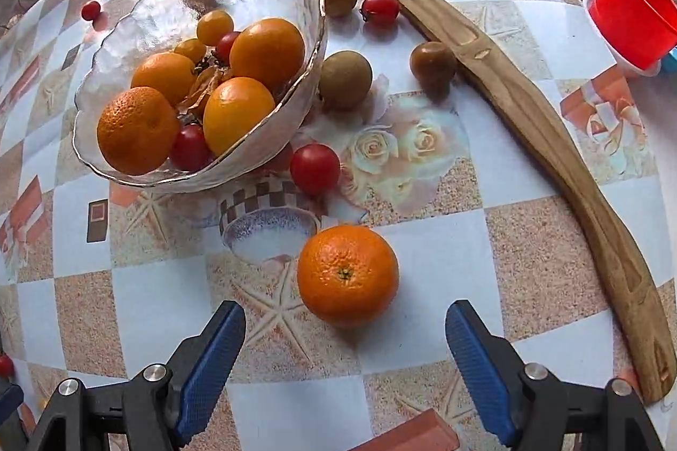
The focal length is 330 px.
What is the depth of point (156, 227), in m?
0.153
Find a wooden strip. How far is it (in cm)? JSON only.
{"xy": [519, 103], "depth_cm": 13.4}
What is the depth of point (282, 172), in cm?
15.1
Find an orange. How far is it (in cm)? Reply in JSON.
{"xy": [347, 274], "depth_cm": 11.0}
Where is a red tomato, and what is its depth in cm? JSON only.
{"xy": [315, 166], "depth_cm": 13.2}
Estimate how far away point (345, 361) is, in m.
0.135
